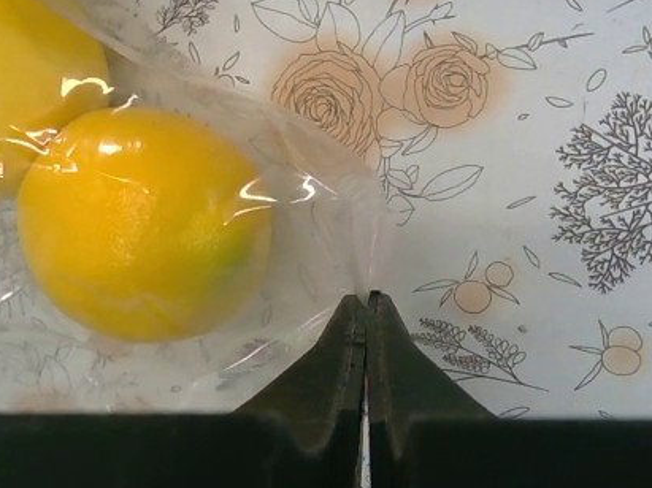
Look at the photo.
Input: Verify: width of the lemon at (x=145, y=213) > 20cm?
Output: No
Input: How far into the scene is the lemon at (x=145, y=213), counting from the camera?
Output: Approx. 16.1cm
